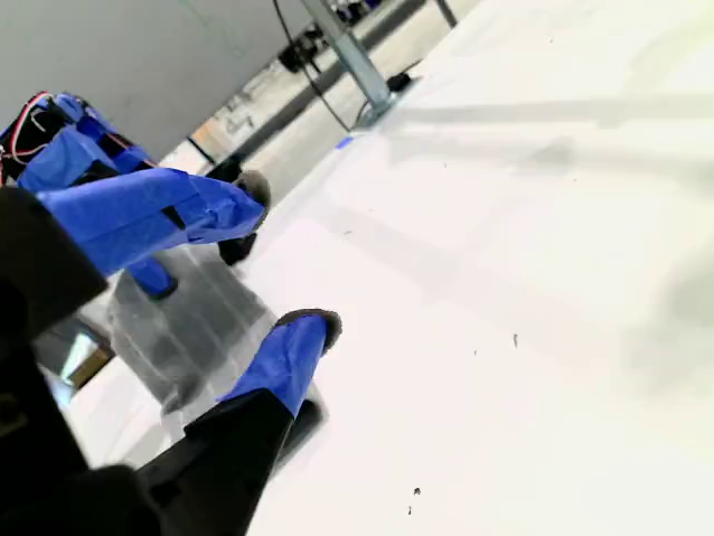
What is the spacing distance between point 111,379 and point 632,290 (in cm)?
56.7

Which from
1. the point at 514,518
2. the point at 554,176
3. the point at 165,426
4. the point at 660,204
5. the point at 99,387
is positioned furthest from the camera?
the point at 99,387

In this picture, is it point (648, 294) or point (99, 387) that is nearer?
point (648, 294)

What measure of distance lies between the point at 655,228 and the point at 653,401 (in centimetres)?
9.1

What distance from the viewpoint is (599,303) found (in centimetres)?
23.0

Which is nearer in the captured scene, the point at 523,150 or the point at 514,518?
the point at 514,518

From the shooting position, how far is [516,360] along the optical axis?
23.8 cm

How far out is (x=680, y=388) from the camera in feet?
0.597

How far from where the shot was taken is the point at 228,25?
1.029m

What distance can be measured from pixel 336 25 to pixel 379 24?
0.788 m

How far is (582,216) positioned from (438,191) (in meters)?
0.142

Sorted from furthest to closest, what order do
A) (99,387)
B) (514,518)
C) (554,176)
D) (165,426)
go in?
(99,387) → (165,426) → (554,176) → (514,518)

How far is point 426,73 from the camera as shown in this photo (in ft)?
2.078

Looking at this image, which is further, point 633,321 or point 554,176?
point 554,176

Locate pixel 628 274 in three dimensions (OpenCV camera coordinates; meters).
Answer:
(0.123, 0.003, 0.230)

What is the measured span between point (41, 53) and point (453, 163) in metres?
0.848

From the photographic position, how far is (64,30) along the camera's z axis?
2.950 feet

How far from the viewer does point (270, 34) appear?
107.7cm

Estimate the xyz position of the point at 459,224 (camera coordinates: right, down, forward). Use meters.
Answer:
(0.071, -0.030, 0.348)

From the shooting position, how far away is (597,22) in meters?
0.431

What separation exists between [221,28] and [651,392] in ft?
3.482

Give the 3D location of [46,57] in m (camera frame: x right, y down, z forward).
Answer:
(-0.550, -0.373, 0.901)

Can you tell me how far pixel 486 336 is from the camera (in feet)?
0.855
